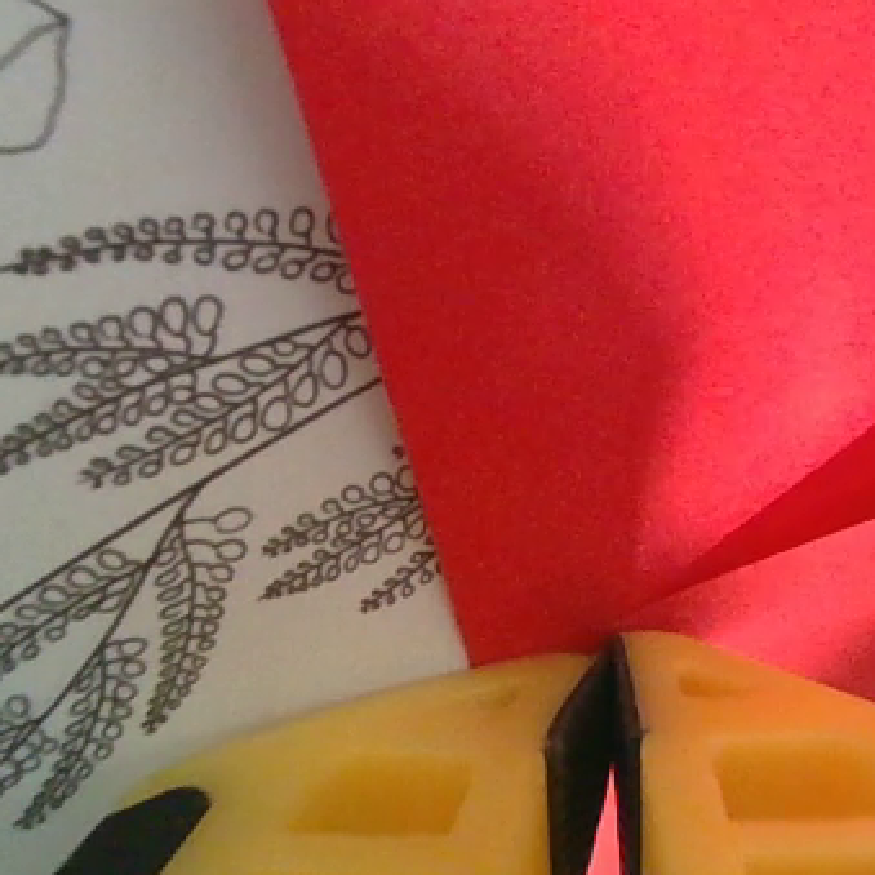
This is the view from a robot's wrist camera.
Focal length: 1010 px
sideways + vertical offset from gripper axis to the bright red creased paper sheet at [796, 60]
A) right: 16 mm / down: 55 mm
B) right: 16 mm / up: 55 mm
B) right: 16 mm / up: 55 mm
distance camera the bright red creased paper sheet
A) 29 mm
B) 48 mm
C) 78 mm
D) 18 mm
C) 78 mm
